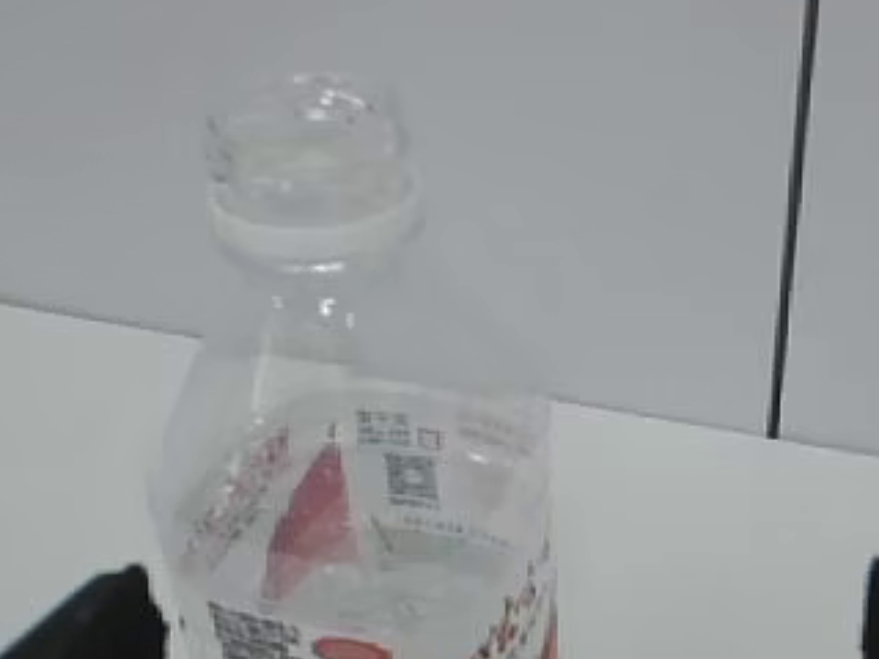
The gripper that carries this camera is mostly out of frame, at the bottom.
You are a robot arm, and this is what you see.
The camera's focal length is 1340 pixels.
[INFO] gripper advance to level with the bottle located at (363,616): 8 cm.
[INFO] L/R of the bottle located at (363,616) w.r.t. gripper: Left.
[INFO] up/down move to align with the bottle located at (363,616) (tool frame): 5 cm down.
